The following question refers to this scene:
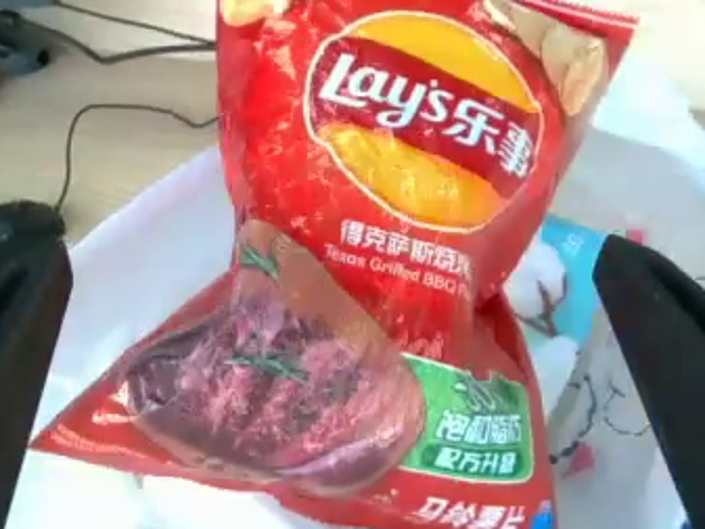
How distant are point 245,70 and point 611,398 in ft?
0.59

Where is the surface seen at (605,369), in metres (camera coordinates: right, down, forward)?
(0.096, 0.041, 0.271)

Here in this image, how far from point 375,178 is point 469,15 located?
0.195ft

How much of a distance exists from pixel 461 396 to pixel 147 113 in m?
0.47

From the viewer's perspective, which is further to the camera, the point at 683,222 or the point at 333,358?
the point at 683,222

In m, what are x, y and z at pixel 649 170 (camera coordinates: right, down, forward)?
(0.119, -0.037, 0.290)

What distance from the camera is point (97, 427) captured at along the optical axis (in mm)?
167

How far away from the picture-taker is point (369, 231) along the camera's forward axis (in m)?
0.20

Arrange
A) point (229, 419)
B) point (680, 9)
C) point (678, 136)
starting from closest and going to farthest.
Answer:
point (229, 419)
point (678, 136)
point (680, 9)

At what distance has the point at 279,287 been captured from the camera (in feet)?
0.60

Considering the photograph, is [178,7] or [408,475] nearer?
[408,475]

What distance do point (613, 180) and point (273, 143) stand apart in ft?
0.53

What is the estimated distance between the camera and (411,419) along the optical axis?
7.47 inches

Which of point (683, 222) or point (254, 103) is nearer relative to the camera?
point (254, 103)

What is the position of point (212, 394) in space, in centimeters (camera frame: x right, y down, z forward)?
(-3.6, 3.3, 17.1)

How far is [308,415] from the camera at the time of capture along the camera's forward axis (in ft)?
0.58

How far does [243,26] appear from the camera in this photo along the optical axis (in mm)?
204

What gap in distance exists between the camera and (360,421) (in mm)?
183

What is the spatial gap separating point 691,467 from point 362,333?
0.10m

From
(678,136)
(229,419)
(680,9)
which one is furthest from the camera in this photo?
(680,9)

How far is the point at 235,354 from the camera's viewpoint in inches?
6.86

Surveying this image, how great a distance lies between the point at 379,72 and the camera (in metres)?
0.20

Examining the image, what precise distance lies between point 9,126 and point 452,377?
1.754 feet
